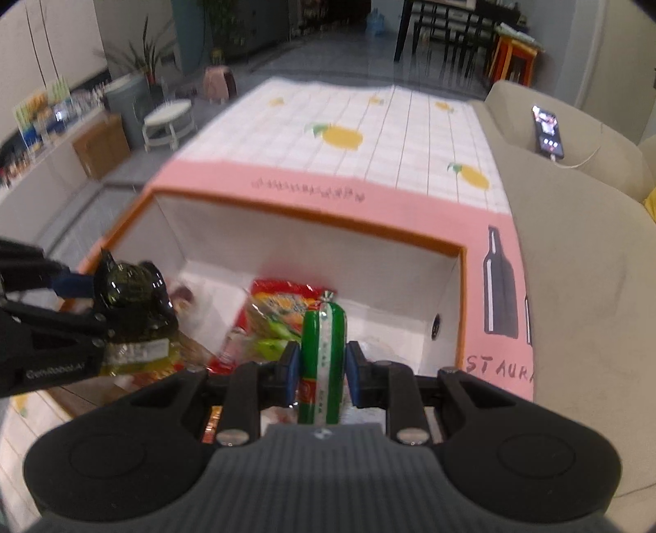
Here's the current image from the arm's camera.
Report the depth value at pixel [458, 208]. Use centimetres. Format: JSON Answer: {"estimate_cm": 41.4}
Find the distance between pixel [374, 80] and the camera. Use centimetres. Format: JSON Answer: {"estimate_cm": 196.4}
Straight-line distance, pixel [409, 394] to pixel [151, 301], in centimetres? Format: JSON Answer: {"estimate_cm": 18.2}
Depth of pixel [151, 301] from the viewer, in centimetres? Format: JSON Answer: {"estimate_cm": 18.9}
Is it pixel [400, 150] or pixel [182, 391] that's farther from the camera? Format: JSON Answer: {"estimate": "pixel [400, 150]"}
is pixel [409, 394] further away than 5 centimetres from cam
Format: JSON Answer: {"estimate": true}
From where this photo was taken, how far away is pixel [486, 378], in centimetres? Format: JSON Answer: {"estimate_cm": 26.2}
